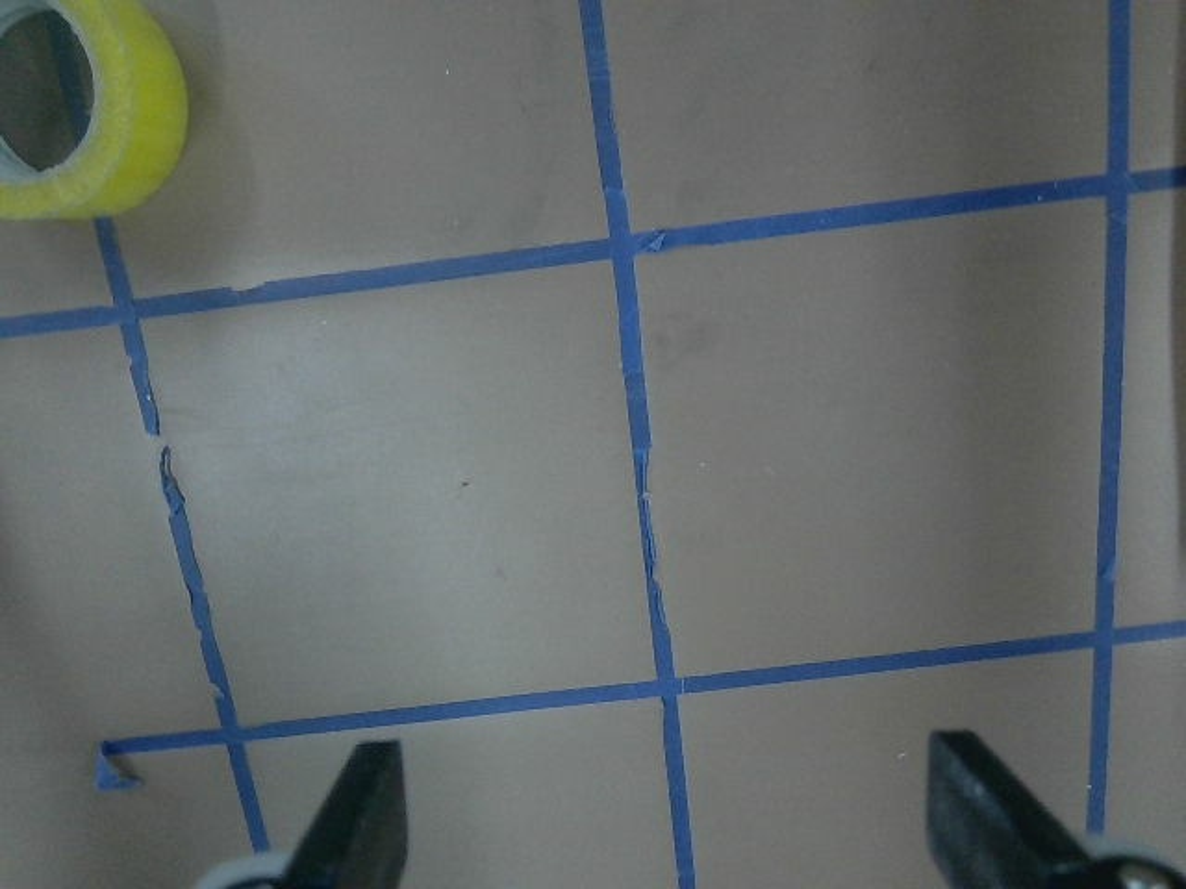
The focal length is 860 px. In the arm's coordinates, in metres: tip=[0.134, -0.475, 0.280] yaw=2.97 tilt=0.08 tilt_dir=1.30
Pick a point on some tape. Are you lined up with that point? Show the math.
Tape: pixel (130, 149)
Spot straight below the gripper: (625, 450)
Gap right in the image ≈ -0.208 m
Gap up in the image ≈ 0.147 m
Image right, in the arm's axes = (cos(yaw), sin(yaw)) = (cos(2.97), sin(2.97)) = (-0.985, 0.171)
Image up, in the arm's axes = (-sin(yaw), cos(yaw)) = (-0.171, -0.985)
Move = gap right · image right + gap up · image up = -0.208 · (-0.985, 0.171) + 0.147 · (-0.171, -0.985) = (0.180, -0.180) m
Target = tip + move = (0.134, -0.475) + (0.180, -0.180) = (0.314, -0.655) m
Length of the move = √(0.180² + (-0.180)²) = 0.255 m
Lined up (within 0.02 m)? 0.255 ≥ 0.02, so no
